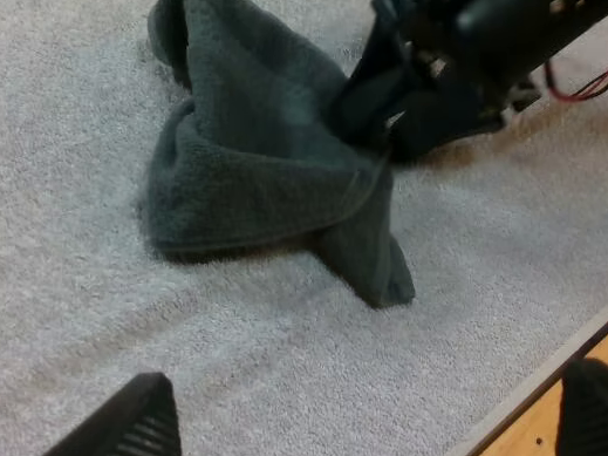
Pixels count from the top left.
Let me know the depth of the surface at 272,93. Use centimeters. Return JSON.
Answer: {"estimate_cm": 41.1}
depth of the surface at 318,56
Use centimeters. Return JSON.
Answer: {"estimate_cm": 43.0}
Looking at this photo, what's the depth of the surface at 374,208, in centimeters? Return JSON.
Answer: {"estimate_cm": 38.4}
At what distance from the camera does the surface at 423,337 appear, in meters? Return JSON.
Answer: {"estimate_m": 0.378}
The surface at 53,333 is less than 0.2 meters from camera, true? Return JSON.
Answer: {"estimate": false}
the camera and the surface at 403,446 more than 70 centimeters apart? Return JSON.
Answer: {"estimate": false}
